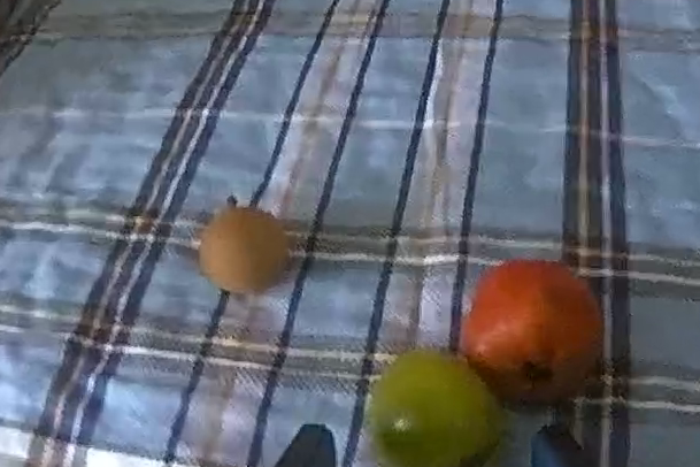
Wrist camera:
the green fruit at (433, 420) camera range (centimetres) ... 17.1
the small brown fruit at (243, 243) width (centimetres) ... 2.3
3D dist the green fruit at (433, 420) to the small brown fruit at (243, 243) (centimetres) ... 7.3
